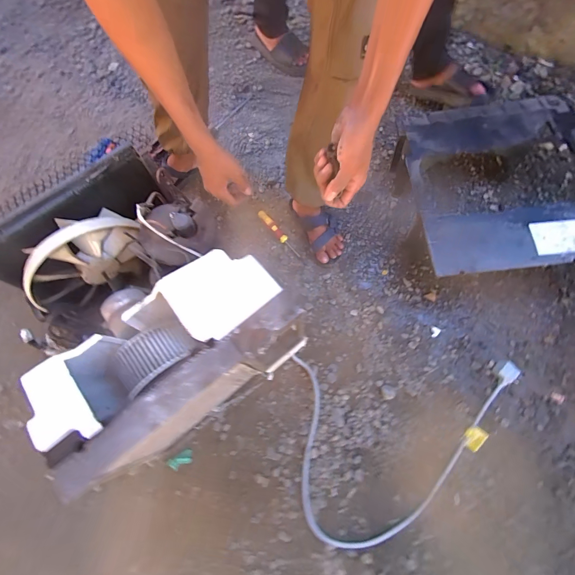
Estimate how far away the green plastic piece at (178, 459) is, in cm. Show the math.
Opposite edges: (168, 466), (192, 450)
Actual size across the line of sight ≈ 6.8 cm
Size in the image = sqrt((192 - 168)^2 + (466 - 450)^2) = 29 px
Focal length ≈ 320 px
Depth = focal length * actual size / size in the image = 320 * 6.8 / 29 = 75.0 cm
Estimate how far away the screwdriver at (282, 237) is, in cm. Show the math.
Opposite edges: (258, 211), (300, 258)
Actual size across the line of sight ≈ 18.5 cm
Size in the image = sqrt((300 - 258)^2 + (258 - 211)^2) = 63 px
Depth = focal length * actual size / size in the image = 320 * 18.5 / 63 = 94.0 cm
